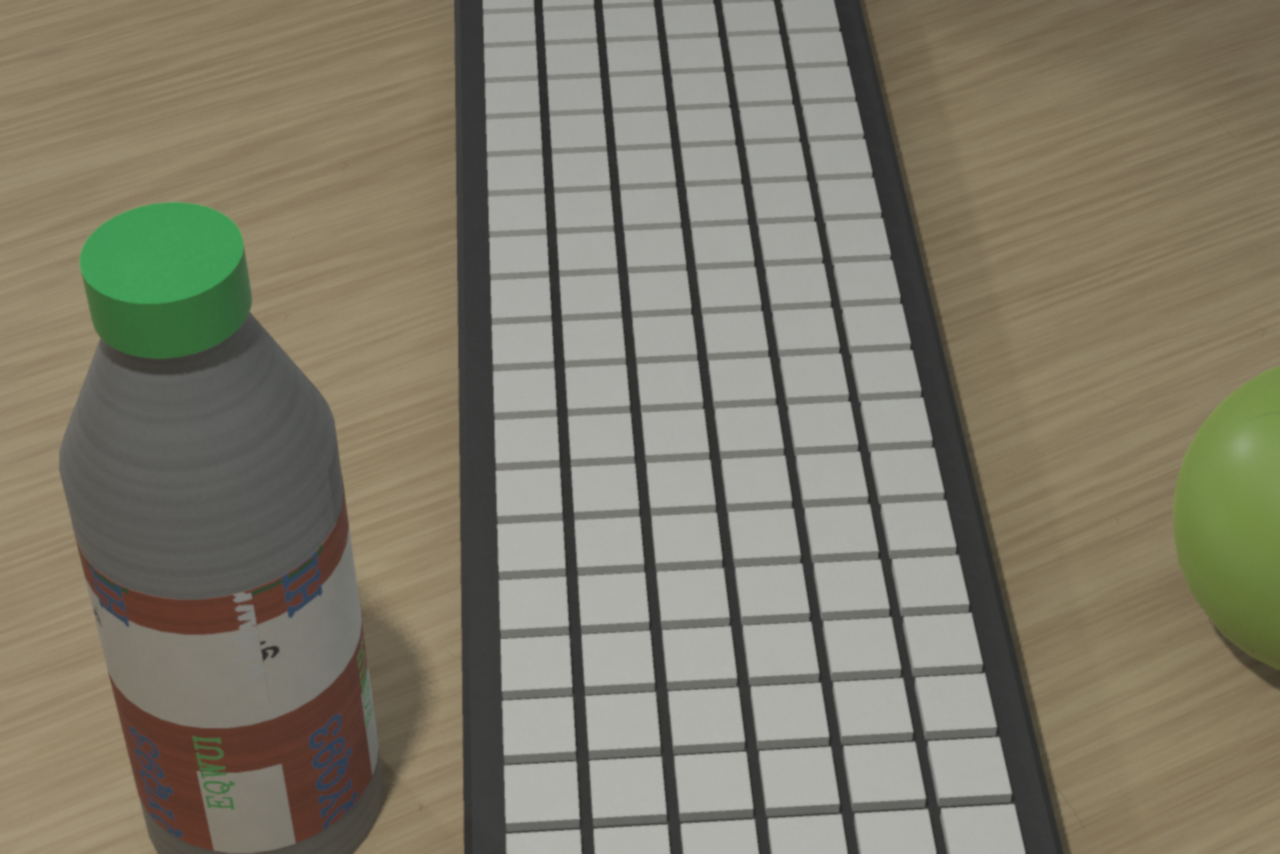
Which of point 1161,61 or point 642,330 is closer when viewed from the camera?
point 642,330

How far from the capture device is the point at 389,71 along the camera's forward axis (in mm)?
763

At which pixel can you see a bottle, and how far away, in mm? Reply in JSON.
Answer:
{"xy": [217, 551], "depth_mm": 456}

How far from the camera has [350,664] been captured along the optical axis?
50.4 cm

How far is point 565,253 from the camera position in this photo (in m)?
0.67

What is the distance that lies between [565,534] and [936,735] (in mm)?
108

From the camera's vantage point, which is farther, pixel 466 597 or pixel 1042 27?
pixel 1042 27

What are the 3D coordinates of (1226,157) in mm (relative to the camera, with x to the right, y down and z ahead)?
(177, -82, 724)

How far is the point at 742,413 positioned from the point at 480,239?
0.10 m

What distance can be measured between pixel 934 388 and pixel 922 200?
10.0 cm

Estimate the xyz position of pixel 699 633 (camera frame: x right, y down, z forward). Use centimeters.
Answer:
(1.4, 4.8, 56.1)

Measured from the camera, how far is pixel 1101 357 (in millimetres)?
657

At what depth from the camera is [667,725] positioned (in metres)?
0.55

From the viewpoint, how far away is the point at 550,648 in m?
0.56

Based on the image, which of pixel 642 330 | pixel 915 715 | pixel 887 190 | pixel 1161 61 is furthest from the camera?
pixel 1161 61

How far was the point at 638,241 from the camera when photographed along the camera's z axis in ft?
2.20

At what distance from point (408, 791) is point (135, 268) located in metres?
0.16

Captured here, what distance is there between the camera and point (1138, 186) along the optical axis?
714 millimetres
